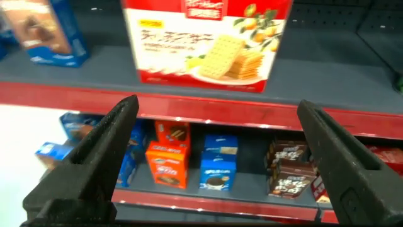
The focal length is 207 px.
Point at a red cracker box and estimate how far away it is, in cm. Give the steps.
Position in the image: (208, 41)
Opposite edges: (130, 46), (279, 46)
Apparent size = 279 - 130 = 149 px
Actual size: about 20.1 cm
Depth = focal length * actual size / apparent size = 207 * 20.1 / 149 = 27.9 cm
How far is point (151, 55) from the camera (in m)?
0.294
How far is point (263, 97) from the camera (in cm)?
31.6
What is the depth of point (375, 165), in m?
0.079
